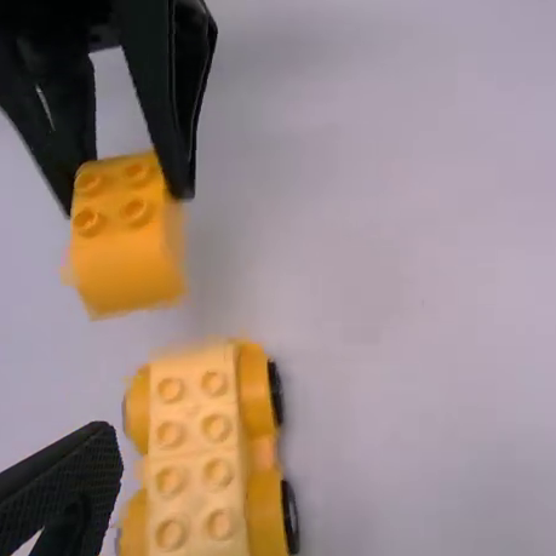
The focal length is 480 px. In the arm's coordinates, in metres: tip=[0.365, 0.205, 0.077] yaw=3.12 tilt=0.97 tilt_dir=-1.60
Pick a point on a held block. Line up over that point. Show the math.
Held block: pixel (133, 235)
Spot straight below the gripper: (344, 495)
Offset right in the image ≈ -0.068 m
Offset up in the image ≈ 0.070 m
Image right, in the arm's axes = (cos(yaw), sin(yaw)) = (cos(3.12), sin(3.12)) = (-1.000, 0.022)
Image up, in the arm's axes = (-sin(yaw), cos(yaw)) = (-0.022, -1.000)
Move = offset right · image right + offset up · image up = -0.068 · (-1.000, 0.022) + 0.070 · (-0.022, -1.000) = (0.066, -0.071) m
Goal = tip + move = (0.365, 0.205) + (0.066, -0.071) = (0.431, 0.134) m
Length of the move = √(0.066² + (-0.071)²) = 0.097 m
Lined up to begin with (within 0.02 m)? 0.097 ≥ 0.02, so no
